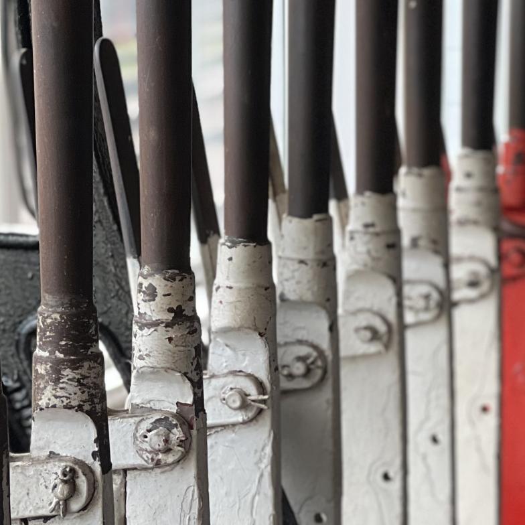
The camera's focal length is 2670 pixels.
1. Depth of the metal bracket located at x=49, y=486 from the viewer?
1.8 meters or so.
